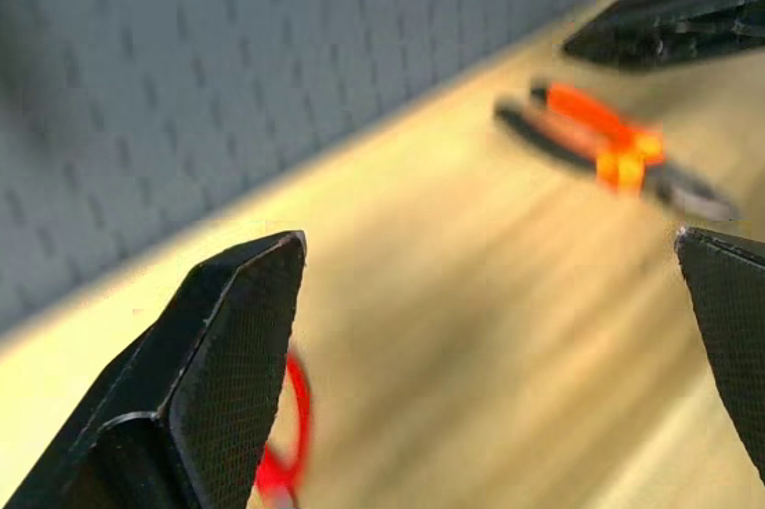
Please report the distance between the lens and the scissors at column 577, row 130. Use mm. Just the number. 352
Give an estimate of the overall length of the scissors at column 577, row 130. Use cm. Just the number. 14.9
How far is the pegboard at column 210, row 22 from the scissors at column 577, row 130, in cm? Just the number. 22.4
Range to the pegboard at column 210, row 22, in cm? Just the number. 26.4
